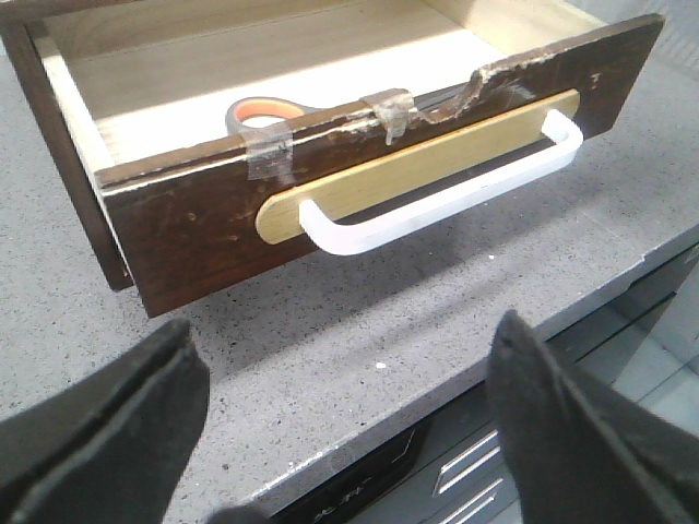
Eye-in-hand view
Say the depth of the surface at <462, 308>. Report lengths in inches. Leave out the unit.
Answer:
15.4
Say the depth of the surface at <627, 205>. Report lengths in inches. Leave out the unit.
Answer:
18.5
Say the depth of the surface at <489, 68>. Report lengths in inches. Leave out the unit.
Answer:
10.2
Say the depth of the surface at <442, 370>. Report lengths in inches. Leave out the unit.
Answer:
14.0
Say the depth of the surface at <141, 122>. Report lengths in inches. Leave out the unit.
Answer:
13.3
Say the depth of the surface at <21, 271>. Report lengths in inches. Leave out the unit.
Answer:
16.0
